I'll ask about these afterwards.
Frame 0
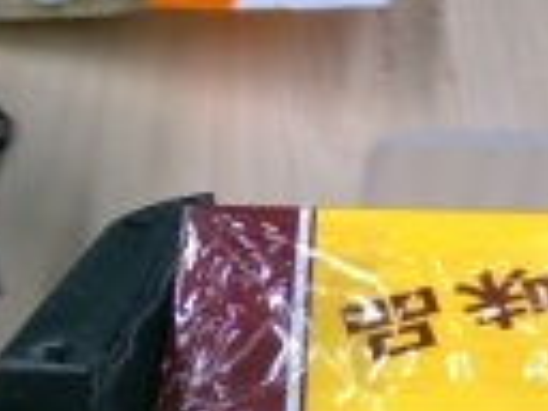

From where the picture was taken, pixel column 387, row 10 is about 17 inches away.
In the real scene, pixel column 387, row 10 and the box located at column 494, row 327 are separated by 15 inches, point to point.
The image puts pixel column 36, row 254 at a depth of 13 inches.
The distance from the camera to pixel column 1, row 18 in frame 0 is 16 inches.
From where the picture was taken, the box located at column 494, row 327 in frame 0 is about 3 inches away.
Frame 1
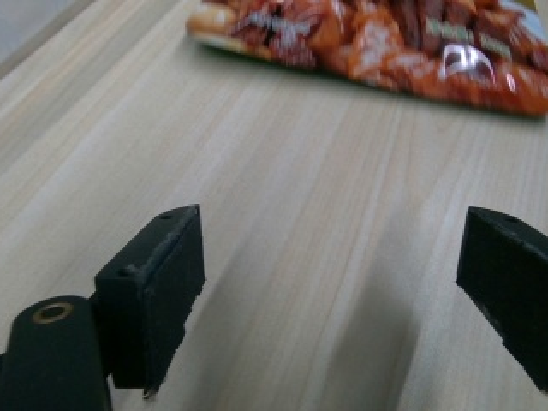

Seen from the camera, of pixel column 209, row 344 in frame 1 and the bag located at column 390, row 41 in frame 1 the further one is the bag located at column 390, row 41 in frame 1.
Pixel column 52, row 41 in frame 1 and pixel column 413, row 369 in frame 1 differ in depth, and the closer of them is pixel column 413, row 369 in frame 1.
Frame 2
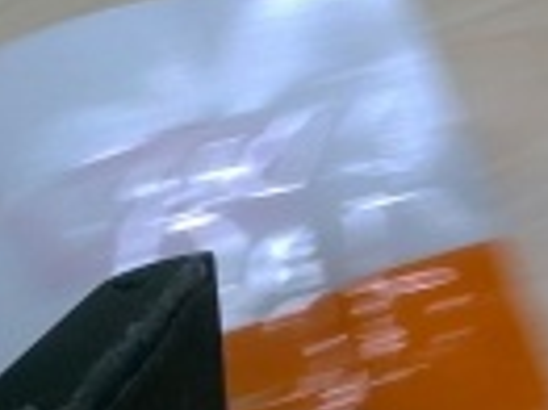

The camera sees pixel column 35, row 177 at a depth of 6 inches.
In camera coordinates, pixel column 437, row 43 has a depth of 8 inches.
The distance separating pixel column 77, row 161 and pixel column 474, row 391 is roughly 3 inches.
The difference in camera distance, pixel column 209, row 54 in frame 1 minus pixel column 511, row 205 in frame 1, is 1 inch.
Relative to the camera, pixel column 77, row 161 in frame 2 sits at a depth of 6 inches.
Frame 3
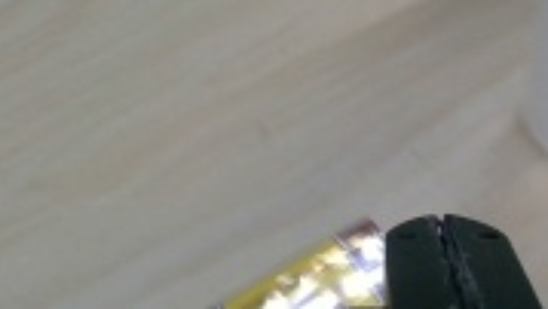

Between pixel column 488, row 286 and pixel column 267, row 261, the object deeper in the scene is pixel column 267, row 261.
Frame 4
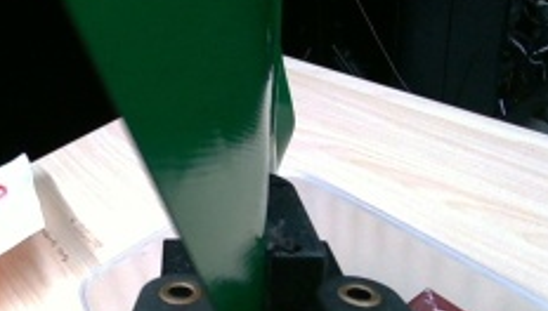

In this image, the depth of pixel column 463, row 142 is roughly 17 inches.
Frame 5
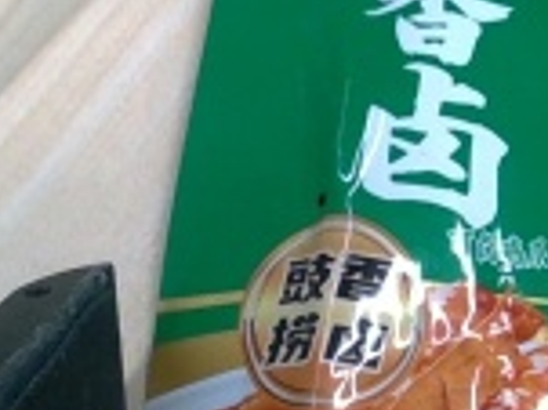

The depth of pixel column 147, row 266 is 5 inches.
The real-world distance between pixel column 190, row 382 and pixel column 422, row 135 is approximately 2 inches.
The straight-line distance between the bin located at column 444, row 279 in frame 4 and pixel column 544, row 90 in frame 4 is 59 inches.
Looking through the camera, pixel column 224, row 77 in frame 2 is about 6 inches away.
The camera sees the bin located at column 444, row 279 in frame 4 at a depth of 9 inches.
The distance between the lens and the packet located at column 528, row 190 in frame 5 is 4 inches.
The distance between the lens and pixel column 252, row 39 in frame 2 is 6 inches.
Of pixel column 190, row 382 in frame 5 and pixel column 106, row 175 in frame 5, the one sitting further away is pixel column 106, row 175 in frame 5.
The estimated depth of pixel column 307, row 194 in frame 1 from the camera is 5 inches.
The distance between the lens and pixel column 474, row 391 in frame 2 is 5 inches.
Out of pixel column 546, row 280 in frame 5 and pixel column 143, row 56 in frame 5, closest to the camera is pixel column 546, row 280 in frame 5.
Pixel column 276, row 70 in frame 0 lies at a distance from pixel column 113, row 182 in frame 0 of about 3 inches.
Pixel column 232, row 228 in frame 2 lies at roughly 6 inches from the camera.
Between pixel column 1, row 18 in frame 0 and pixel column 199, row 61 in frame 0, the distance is 3 inches.
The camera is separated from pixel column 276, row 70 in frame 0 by 16 inches.
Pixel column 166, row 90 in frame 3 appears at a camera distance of 10 inches.
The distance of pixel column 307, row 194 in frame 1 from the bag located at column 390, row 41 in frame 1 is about 3 inches.
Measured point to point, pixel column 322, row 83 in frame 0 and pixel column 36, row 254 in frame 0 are 5 inches apart.
